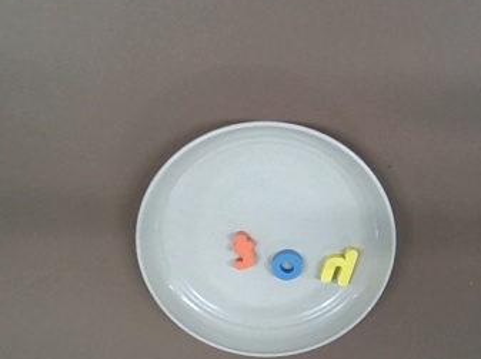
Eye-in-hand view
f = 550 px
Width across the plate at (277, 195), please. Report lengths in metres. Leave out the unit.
0.20
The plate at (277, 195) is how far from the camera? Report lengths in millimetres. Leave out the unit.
430
